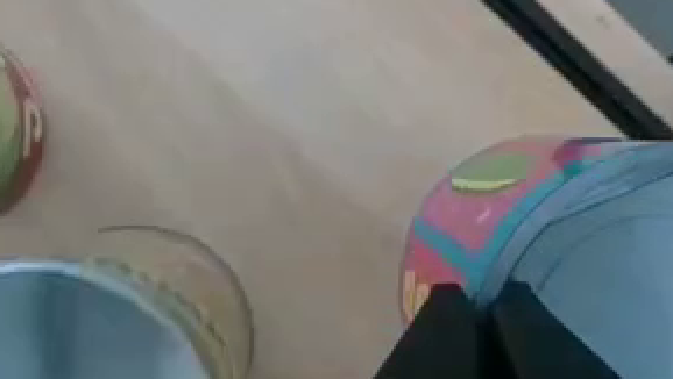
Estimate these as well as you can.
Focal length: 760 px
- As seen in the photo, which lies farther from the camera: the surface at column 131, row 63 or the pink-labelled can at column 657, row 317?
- the surface at column 131, row 63
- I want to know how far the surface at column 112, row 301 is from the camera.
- 12.3 cm
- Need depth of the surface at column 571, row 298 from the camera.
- 11.9 cm
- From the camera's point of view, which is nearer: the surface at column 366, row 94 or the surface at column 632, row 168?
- the surface at column 632, row 168
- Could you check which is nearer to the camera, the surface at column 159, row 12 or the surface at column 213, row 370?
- the surface at column 213, row 370
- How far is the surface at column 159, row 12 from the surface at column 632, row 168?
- 15.0 cm
